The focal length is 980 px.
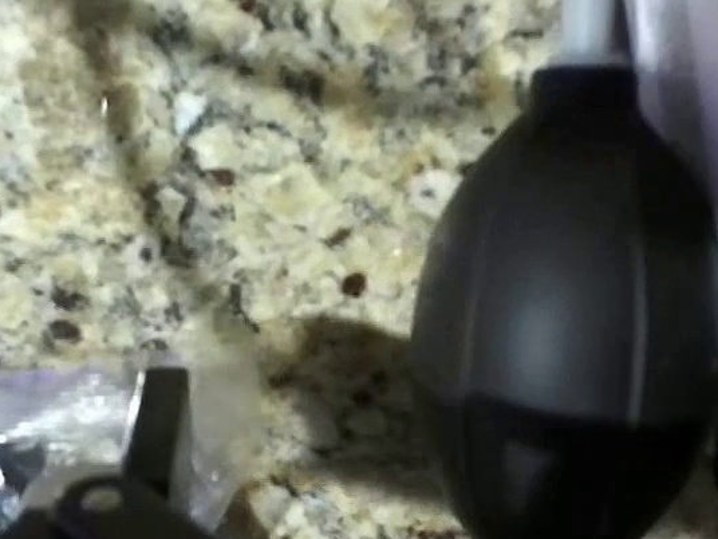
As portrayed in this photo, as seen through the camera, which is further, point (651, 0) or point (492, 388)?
point (651, 0)

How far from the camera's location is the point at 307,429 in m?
0.21

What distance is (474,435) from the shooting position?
156 mm

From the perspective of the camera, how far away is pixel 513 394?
15.1 centimetres

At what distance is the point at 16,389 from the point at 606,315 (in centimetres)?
10.3

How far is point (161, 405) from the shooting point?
0.14 meters

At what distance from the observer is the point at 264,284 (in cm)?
20.2

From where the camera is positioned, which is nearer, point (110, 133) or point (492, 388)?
point (492, 388)

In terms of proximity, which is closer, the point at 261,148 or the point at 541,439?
the point at 541,439

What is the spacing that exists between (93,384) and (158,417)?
0.145 feet

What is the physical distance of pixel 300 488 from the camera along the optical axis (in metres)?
0.21

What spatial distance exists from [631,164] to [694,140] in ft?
0.08

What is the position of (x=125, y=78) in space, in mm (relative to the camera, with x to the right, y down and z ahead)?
(-46, -37, 191)

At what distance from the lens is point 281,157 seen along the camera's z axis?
19.7cm

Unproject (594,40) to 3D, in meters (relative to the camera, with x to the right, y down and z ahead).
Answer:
(0.044, -0.043, 0.193)

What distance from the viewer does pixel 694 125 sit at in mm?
172

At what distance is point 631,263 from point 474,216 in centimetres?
2.6

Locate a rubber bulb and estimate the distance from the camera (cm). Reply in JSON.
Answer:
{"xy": [573, 323], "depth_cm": 14.9}
